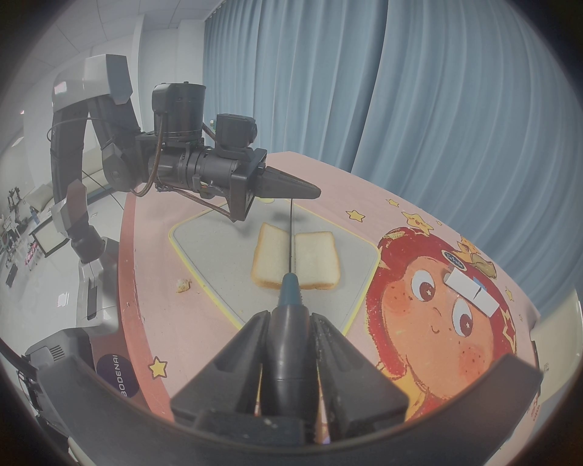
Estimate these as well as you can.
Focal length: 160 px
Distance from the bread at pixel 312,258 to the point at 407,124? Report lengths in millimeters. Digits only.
888

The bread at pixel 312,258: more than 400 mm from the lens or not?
Nope.

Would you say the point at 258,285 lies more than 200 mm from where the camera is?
Nope.

